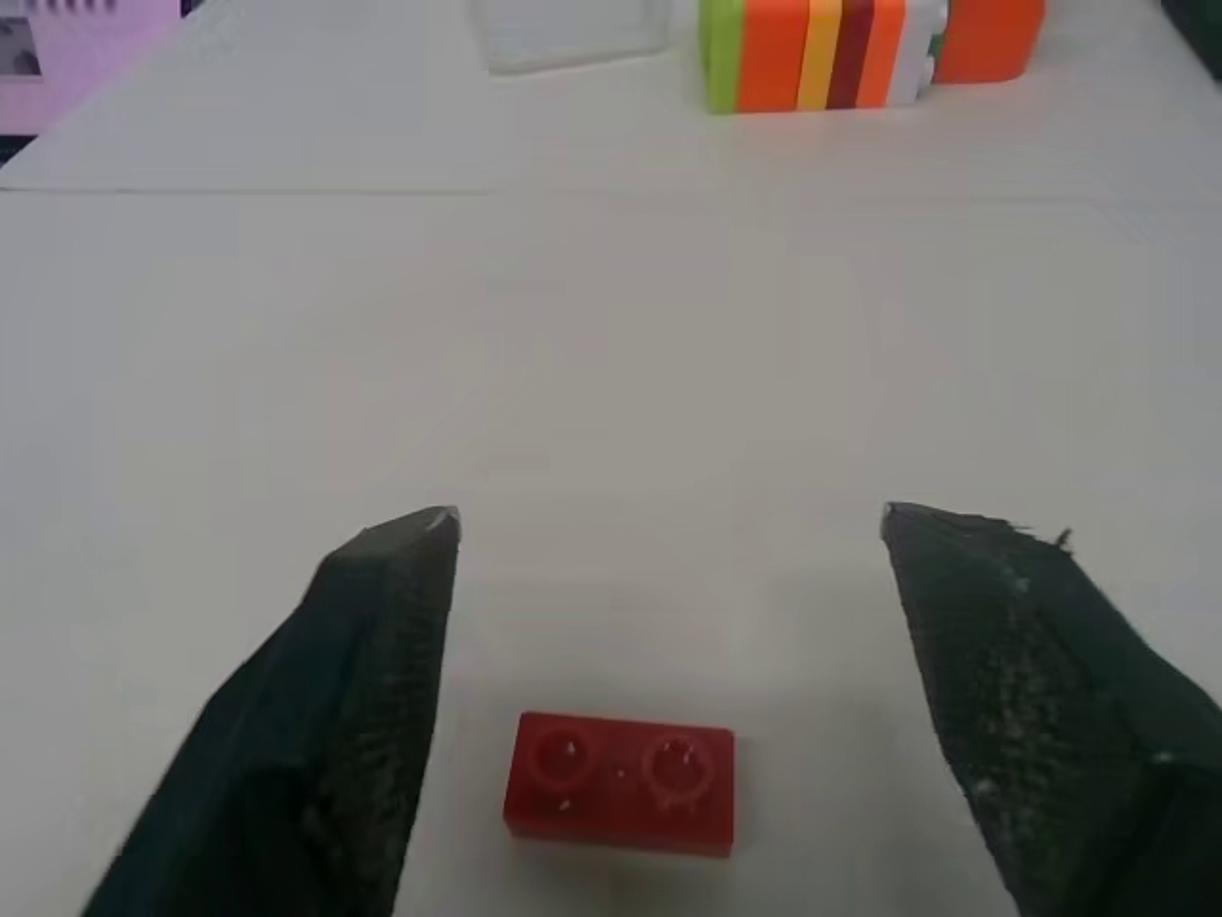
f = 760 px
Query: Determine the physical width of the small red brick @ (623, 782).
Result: 1.8 centimetres.
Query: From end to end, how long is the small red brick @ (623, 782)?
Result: 3.3 centimetres.
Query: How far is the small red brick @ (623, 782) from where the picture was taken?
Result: 11.1 centimetres.
